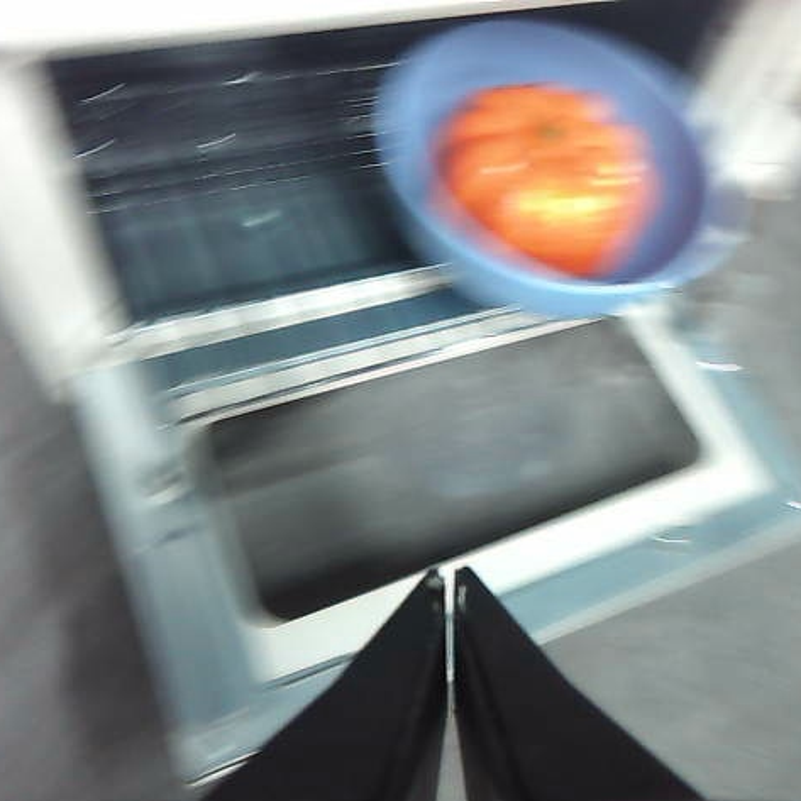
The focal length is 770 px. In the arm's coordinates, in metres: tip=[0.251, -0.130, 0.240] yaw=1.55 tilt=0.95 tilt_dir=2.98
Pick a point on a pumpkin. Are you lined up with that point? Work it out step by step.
Pumpkin: at (549, 175)
Where the gripper would land if it went straight down: (353, 780)
Error right in the image ≈ 0.053 m
Error up in the image ≈ 0.200 m
Image right, in the arm's axes = (cos(yaw), sin(yaw)) = (cos(1.55), sin(1.55)) = (0.021, 1.000)
Image up, in the arm's axes = (-sin(yaw), cos(yaw)) = (-1.000, 0.021)
Move = error right × image right + error up × image up = 0.053 × (0.021, 1.000) + 0.200 × (-1.000, 0.021) = (-0.199, 0.057) m
Goal = tip + move = (0.251, -0.130) + (-0.199, 0.057) = (0.052, -0.073) m
Distance to move = √((-0.199)² + 0.057²) = 0.207 m
Lined up (within 0.02 m)? 0.207 ≥ 0.02, so no
